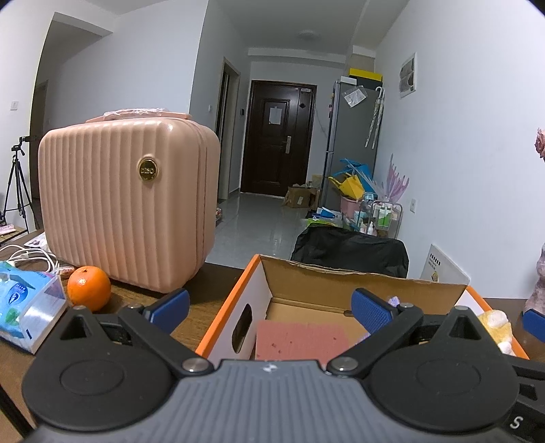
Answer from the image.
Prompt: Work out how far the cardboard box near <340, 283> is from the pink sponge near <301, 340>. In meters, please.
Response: 0.117 m

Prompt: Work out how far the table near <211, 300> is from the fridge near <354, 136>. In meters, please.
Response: 2.676 m

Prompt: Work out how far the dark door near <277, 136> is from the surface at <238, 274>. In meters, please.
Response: 4.263 m

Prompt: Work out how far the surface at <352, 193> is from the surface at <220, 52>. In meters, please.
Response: 2.356 m

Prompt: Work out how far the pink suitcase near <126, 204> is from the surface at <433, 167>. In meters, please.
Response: 1.553 m

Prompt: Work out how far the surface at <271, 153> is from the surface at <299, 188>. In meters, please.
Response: 0.944 m

